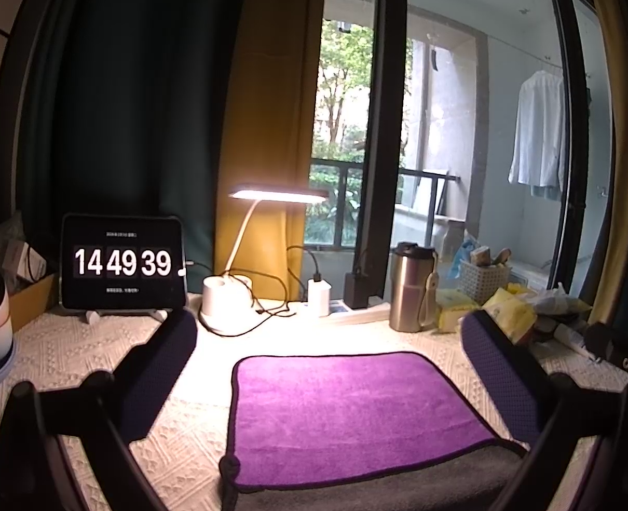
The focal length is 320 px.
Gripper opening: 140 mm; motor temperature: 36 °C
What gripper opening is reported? 140 mm
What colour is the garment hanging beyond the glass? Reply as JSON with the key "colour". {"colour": "white"}
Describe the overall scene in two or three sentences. A table with a pale patterned cloth stands by a window with curtains, and a purple and grey cloth is spread on it between two dark gripper jaws. Behind the cloth are a tablet-like screen showing the time, a lit desk lamp, a metal tumbler and assorted small items. Through the glass there are green trees, a balcony railing and a hanging white shirt.
Find which of the point at [476, 180] and the flask at [412, 286] lies farther from the camera. The point at [476, 180].
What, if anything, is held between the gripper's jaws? Nothing; the jaws are open.
depth check: the point at [542, 363] beyond the point at [95, 412]? Yes.
Distance between the flask at [412, 286] and the lamp at [225, 302] please
[mm] 333 mm.
